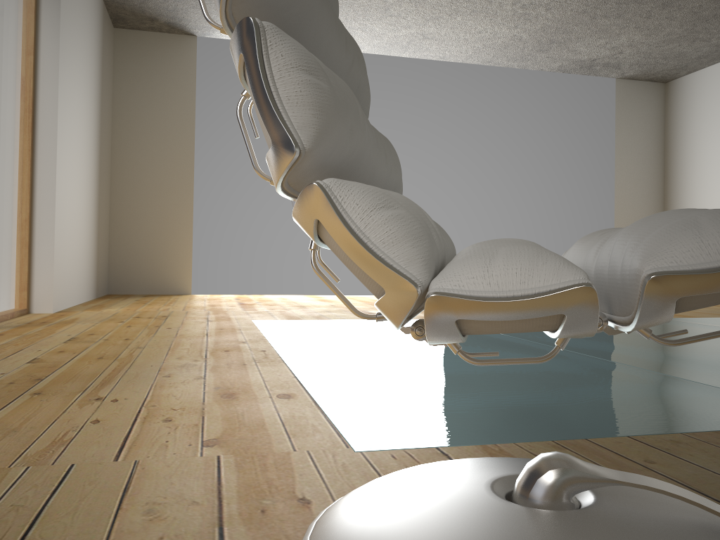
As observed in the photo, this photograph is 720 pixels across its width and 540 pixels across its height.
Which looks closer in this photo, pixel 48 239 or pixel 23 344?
pixel 23 344

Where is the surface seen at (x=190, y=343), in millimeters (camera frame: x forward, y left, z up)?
(2424, 658, -358)

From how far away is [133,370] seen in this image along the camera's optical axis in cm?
181

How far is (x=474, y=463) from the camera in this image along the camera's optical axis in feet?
2.74

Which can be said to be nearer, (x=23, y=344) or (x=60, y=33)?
(x=23, y=344)

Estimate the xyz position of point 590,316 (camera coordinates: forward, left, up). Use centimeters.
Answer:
(46, -17, -5)

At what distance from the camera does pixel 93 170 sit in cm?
484

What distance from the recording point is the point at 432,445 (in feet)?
3.65

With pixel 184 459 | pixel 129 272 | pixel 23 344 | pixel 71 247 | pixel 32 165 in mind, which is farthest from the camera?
pixel 129 272

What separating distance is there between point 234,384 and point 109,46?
4808 mm

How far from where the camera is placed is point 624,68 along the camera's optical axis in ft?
21.8

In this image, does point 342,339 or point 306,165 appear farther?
point 342,339

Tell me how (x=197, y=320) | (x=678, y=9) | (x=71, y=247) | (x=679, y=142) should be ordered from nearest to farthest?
(x=197, y=320) → (x=71, y=247) → (x=678, y=9) → (x=679, y=142)

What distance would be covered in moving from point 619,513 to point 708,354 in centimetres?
199

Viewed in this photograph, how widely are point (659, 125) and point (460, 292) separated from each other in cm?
761

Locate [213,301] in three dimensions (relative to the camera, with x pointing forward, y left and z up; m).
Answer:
(4.89, 1.15, -0.40)

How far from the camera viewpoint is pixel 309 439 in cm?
113

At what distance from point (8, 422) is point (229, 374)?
640 mm

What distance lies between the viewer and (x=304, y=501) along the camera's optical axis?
842 millimetres

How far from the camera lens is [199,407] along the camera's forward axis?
1371mm

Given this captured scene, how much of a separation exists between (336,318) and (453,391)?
2.08 m

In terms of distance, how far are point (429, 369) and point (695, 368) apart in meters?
0.87

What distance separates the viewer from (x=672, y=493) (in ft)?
2.19
